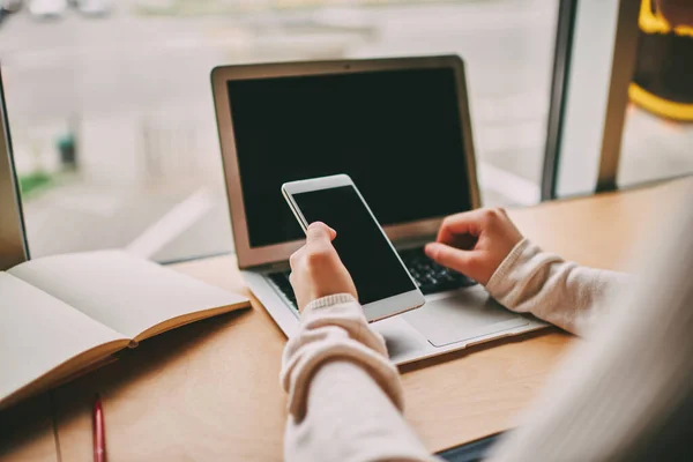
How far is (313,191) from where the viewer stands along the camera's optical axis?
69cm

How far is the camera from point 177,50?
4910 millimetres

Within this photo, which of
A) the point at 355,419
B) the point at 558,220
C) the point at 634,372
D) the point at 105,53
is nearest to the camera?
the point at 634,372

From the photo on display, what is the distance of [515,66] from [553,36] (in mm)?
4686

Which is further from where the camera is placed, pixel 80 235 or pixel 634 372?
pixel 80 235

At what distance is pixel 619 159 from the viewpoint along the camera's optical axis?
1.28 m

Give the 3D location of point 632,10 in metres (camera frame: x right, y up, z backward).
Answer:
(0.64, 0.49, -1.17)

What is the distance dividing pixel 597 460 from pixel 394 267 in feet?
1.37

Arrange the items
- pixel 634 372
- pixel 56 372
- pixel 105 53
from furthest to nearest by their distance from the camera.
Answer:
1. pixel 105 53
2. pixel 56 372
3. pixel 634 372

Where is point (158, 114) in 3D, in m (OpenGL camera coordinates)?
(-1.48, 0.92, -4.14)

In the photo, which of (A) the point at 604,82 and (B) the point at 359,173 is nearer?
(B) the point at 359,173

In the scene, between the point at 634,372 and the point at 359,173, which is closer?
the point at 634,372

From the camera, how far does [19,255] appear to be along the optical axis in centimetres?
84

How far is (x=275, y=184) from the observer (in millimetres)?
814

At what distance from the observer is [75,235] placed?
2867 millimetres

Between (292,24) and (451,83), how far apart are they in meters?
3.06

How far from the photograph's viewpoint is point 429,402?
0.54 metres

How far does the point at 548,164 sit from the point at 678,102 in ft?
1.31

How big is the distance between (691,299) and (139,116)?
4.65 meters

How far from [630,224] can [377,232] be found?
640 mm

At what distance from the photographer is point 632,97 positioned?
1255mm

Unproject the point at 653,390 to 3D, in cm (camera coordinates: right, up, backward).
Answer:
(15, -8, -26)

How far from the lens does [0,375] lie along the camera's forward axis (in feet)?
1.65
